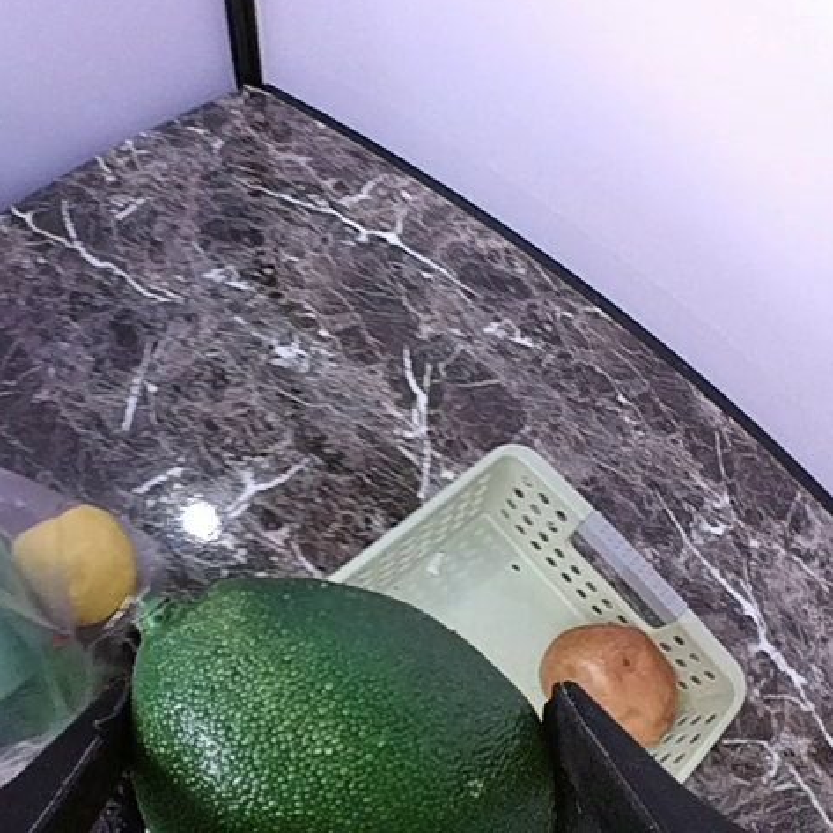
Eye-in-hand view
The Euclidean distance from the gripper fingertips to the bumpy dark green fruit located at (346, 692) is 2.7 centimeters.
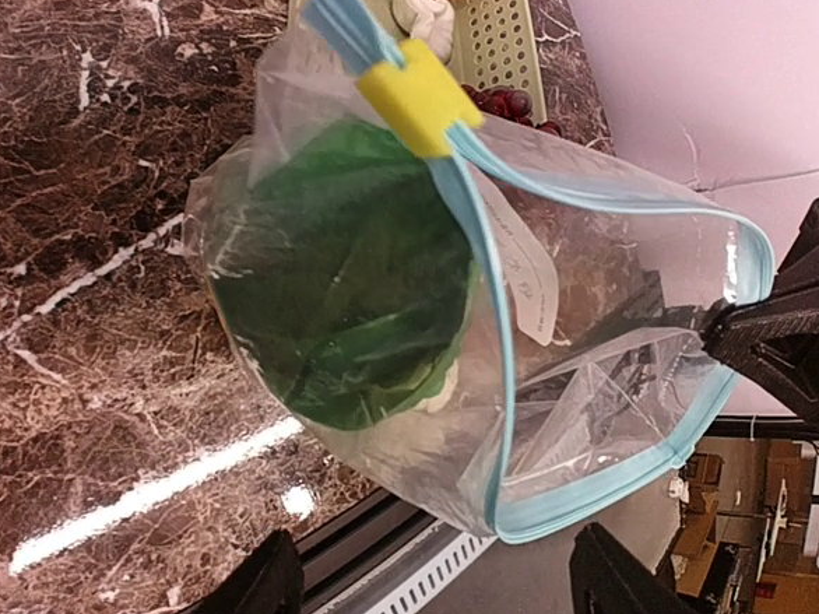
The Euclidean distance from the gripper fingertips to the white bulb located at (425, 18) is 38.0 centimeters.
